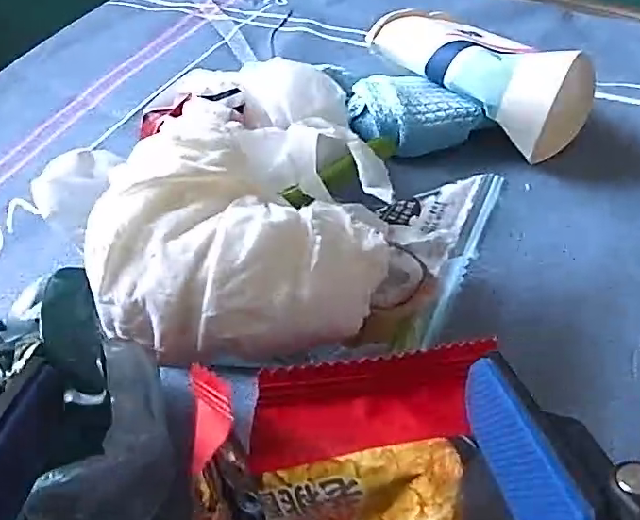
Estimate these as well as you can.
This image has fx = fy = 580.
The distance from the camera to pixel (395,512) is 112 millimetres.
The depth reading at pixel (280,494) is 113 millimetres.
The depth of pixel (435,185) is 241 millimetres.
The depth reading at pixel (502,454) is 97 millimetres.
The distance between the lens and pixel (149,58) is 330 millimetres.
